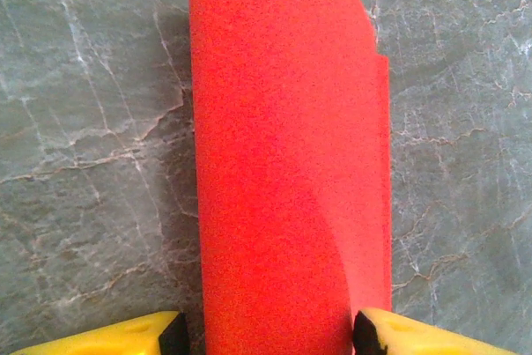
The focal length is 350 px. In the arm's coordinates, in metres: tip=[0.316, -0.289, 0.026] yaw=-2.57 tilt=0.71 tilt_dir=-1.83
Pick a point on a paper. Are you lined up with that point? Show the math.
Paper: pixel (288, 181)
Where the gripper would land if lowered straight down: (261, 327)
Offset right in the picture ≈ 0.002 m
Offset up in the picture ≈ 0.039 m
Picture right, in the arm's axes = (cos(yaw), sin(yaw)) = (cos(-2.57), sin(-2.57)) = (-0.841, -0.541)
Picture up, in the arm's axes = (-sin(yaw), cos(yaw)) = (0.541, -0.841)
Move = offset right * picture right + offset up * picture up = 0.002 * (-0.841, -0.541) + 0.039 * (0.541, -0.841) = (0.019, -0.034) m
Goal = tip + move = (0.316, -0.289) + (0.019, -0.034) = (0.335, -0.323) m
Distance to move = sqrt(0.019^2 + (-0.034)^2) = 0.039 m
Lined up (within 0.02 m)? 0.039 >= 0.02, so no
